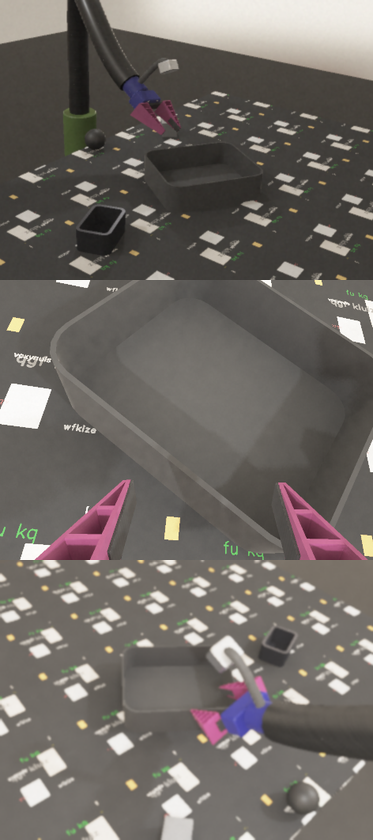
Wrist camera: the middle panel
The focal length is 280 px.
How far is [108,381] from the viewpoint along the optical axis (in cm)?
24.1

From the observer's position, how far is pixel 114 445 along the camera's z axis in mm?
221

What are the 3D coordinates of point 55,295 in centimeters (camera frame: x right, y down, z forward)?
(-12.5, -12.0, 27.6)

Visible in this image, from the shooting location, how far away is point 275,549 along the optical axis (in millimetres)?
159

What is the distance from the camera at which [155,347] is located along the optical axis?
264 millimetres

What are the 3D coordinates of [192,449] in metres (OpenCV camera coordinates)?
(0.005, 0.024, 0.226)

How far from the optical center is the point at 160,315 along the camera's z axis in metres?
0.282

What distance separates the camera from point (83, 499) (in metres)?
0.201

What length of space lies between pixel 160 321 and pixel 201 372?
0.225 ft

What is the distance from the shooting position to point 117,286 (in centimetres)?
29.4

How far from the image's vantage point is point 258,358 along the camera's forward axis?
0.912 feet

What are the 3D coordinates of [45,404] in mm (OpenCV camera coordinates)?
(-111, -12, 227)

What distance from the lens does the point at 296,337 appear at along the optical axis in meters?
0.260

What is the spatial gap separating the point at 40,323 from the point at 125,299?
0.091 meters
